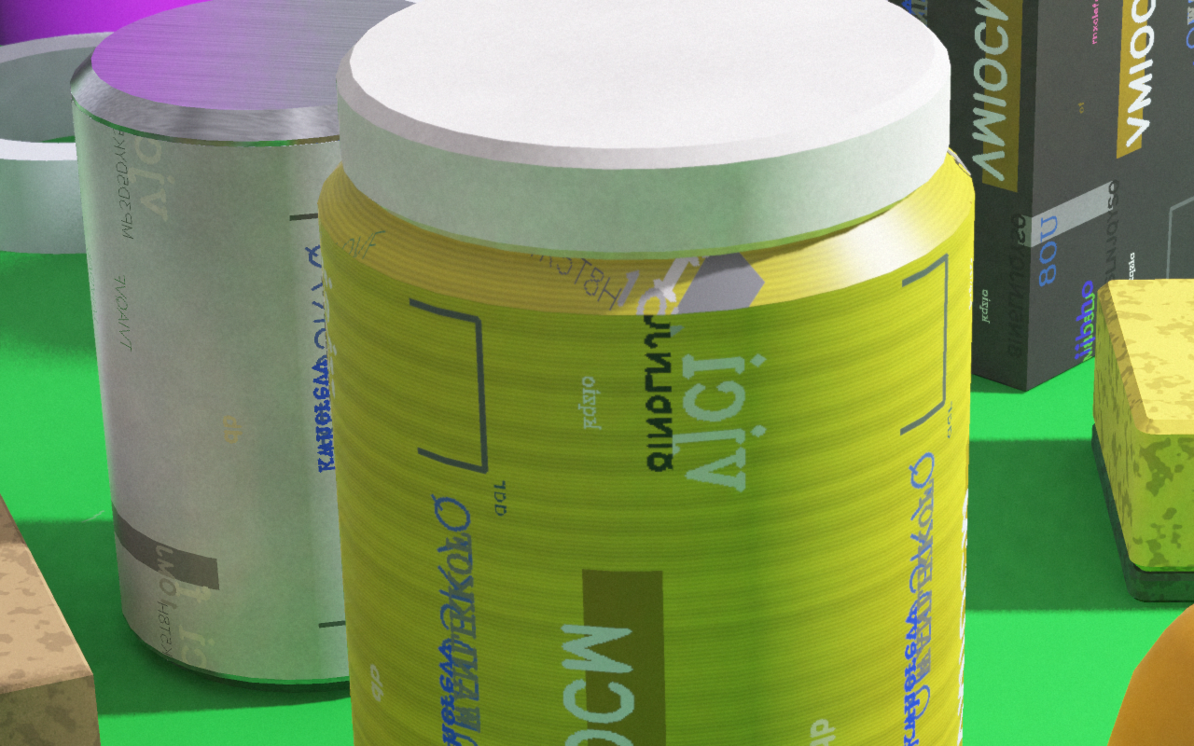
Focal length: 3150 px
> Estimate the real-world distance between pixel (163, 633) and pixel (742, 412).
~7.8 in
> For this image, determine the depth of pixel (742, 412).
I'd estimate 15.7 in.
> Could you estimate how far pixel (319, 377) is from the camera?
Estimated at 21.1 in.
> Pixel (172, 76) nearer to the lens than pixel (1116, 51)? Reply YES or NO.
YES
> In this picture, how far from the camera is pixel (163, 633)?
Estimated at 22.3 in.
